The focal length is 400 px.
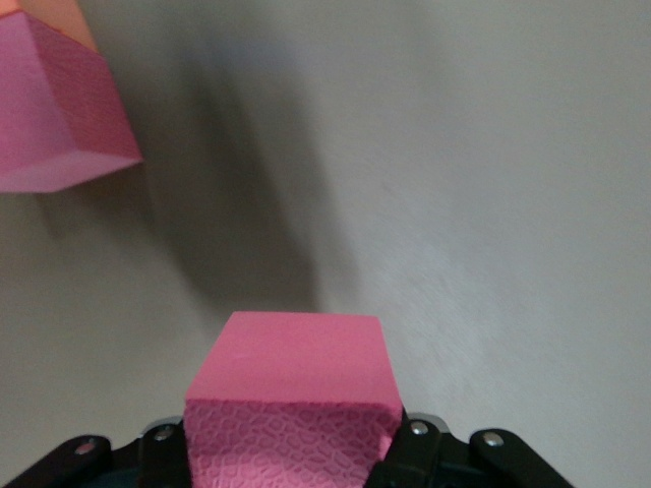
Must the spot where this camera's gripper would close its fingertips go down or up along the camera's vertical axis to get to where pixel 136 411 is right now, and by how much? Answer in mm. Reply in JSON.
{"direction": "down", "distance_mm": 47}

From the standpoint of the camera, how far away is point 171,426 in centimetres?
11.5

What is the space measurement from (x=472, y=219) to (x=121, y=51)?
22.2 cm

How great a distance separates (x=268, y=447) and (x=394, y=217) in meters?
0.153

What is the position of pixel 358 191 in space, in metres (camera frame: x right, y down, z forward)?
(0.018, -0.031, 0.229)

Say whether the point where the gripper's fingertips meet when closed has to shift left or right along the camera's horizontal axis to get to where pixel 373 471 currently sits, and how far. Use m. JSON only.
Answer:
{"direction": "right", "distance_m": 0.021}

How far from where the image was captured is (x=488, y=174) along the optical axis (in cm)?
22.8

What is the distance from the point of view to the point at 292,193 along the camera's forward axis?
23.0 cm

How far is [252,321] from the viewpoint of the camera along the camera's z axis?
158mm

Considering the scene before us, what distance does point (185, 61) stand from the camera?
21.9 cm

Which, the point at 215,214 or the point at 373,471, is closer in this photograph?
the point at 373,471

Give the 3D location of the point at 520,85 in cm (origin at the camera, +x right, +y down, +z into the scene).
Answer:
(10.8, -9.0, 21.9)

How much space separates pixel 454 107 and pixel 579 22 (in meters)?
0.080

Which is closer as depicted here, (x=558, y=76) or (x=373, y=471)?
(x=373, y=471)

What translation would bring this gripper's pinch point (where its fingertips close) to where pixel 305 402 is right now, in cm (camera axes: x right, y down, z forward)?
(0.5, -1.7, -5.7)

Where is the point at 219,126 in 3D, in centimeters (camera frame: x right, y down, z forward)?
(-6.2, -6.8, 22.4)

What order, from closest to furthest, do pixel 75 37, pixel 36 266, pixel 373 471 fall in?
pixel 373 471, pixel 75 37, pixel 36 266

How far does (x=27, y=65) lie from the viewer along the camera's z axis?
0.163m

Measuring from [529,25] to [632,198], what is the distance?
0.117 metres

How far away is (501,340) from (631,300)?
0.082 metres

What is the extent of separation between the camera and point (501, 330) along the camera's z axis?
0.795 ft

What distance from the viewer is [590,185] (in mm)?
228

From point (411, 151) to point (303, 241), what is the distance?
81 millimetres

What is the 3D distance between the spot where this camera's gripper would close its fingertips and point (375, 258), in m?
0.097

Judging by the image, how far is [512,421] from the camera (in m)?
0.252

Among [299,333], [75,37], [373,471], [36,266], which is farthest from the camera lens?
[36,266]

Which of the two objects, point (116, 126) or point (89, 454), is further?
point (116, 126)
